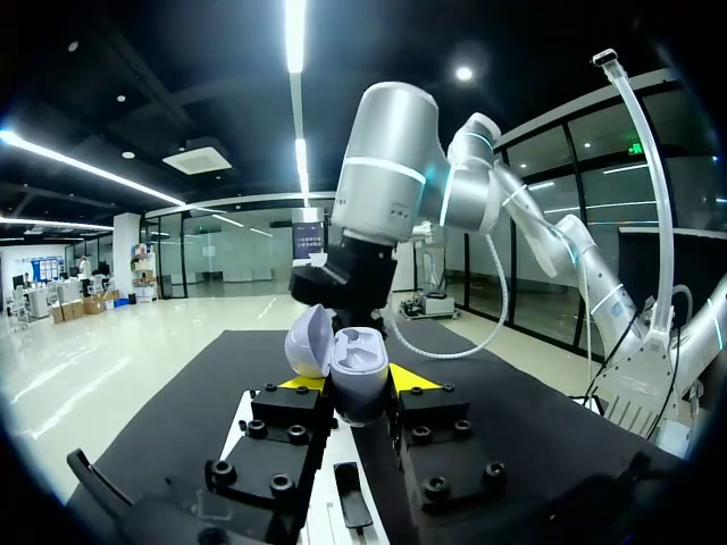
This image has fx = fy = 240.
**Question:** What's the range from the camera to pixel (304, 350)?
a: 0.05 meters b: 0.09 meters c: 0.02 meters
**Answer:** b: 0.09 meters

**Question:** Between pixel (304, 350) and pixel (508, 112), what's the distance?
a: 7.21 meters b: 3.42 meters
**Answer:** b: 3.42 meters

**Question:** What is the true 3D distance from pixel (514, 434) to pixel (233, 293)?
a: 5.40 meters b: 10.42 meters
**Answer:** a: 5.40 meters

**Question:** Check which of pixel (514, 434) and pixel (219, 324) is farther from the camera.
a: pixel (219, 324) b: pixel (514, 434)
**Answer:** a: pixel (219, 324)

